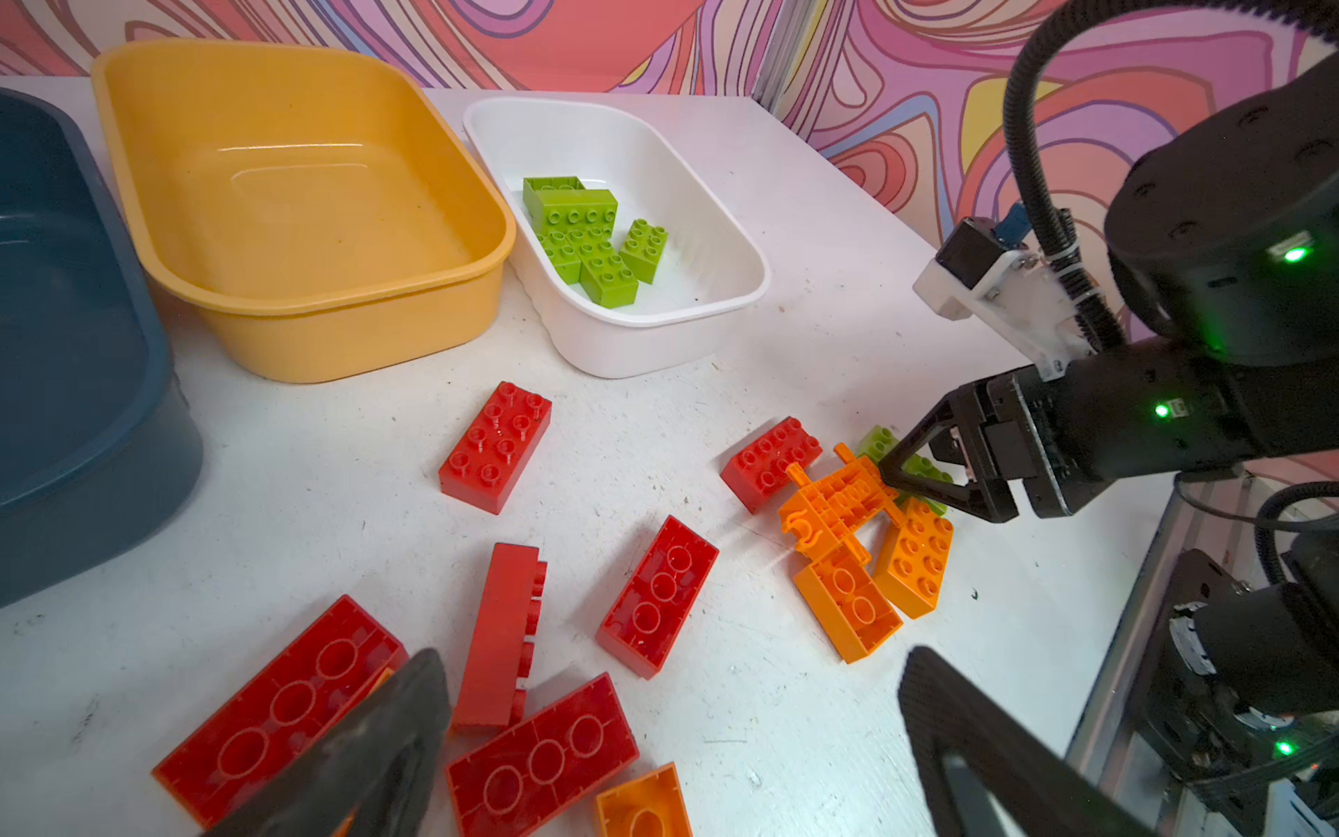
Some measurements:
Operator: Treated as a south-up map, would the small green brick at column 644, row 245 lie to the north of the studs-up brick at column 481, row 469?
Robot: no
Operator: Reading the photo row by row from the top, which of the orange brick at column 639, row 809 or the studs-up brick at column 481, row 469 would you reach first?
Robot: the studs-up brick
